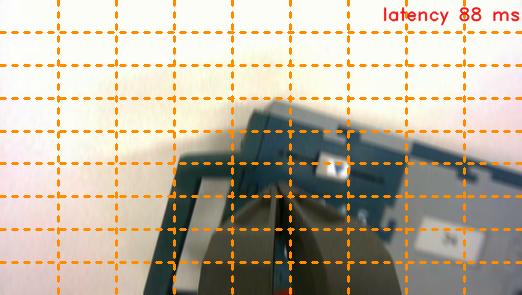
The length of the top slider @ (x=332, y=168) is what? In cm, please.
2.3 cm
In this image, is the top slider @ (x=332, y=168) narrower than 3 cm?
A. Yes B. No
A
